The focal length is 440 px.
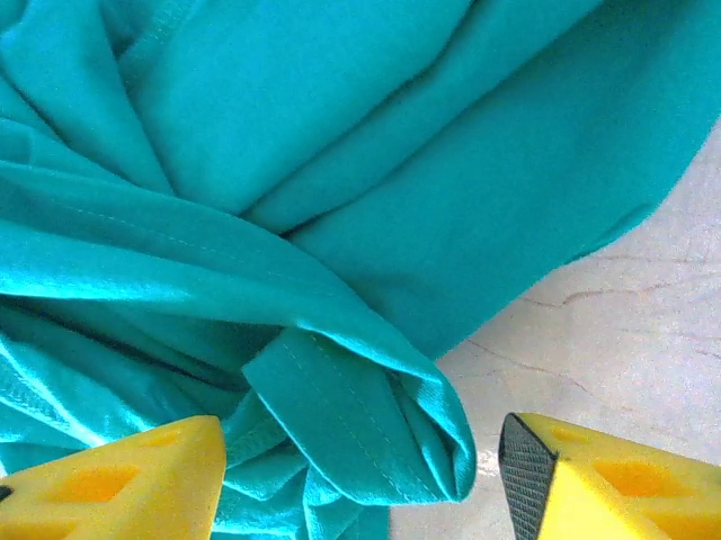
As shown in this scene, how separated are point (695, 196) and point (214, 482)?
141mm

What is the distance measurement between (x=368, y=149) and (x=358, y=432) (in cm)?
7.1

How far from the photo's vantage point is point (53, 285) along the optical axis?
0.090m

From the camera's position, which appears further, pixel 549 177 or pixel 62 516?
pixel 549 177

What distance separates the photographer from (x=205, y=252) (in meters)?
0.104

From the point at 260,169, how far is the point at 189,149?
0.022m

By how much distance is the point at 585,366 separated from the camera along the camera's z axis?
13.3 centimetres

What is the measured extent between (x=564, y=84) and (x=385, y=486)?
0.112 metres

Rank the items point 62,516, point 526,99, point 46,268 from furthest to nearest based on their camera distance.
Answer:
1. point 526,99
2. point 46,268
3. point 62,516

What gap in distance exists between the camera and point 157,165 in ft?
0.391

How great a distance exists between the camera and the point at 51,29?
0.376 ft

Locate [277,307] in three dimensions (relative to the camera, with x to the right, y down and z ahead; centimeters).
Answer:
(-1.6, 0.8, 9.4)

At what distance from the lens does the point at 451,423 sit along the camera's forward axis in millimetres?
96

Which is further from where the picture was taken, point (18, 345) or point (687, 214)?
point (687, 214)

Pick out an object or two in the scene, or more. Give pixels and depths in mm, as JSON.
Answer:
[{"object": "t-shirt", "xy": [338, 394], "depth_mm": 101}]

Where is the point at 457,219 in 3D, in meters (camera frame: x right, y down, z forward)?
(0.028, -0.014, 0.123)

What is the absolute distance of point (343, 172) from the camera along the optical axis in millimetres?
118

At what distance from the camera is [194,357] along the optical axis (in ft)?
0.382
